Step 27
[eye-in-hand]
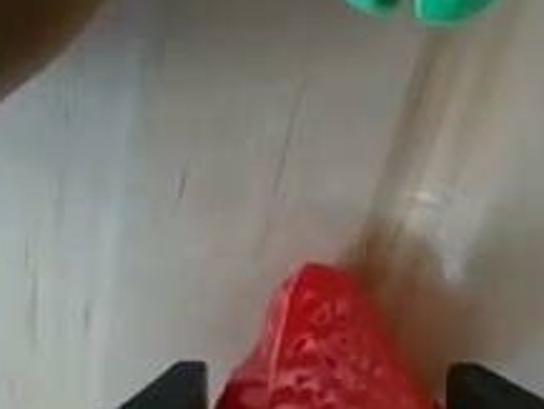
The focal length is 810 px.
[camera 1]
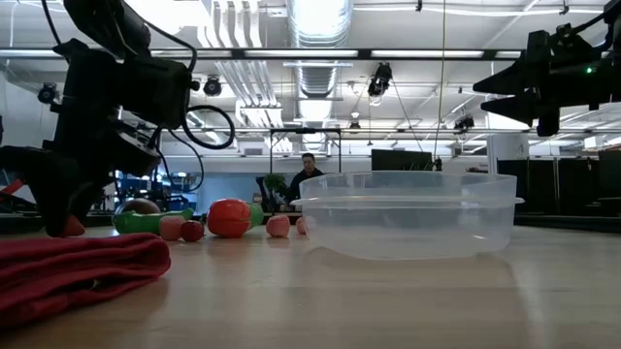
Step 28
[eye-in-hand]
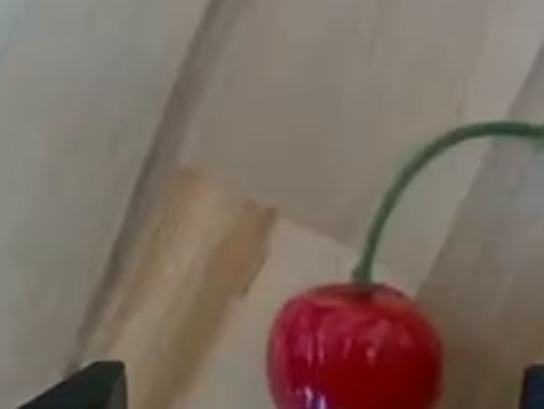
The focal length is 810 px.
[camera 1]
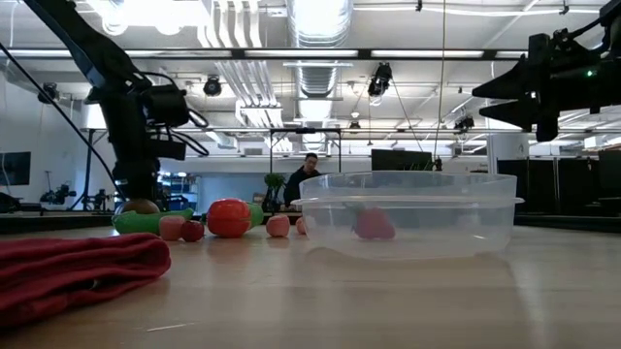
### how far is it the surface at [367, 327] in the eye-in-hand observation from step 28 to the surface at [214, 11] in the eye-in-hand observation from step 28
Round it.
7 centimeters

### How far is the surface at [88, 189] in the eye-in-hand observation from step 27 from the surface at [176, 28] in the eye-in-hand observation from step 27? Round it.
3 centimeters

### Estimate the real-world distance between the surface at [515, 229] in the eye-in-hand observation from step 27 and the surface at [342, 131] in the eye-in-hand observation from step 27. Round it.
3 centimeters

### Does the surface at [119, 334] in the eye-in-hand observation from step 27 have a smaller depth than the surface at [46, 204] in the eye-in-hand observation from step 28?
yes

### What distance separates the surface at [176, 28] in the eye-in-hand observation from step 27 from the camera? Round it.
10 centimeters

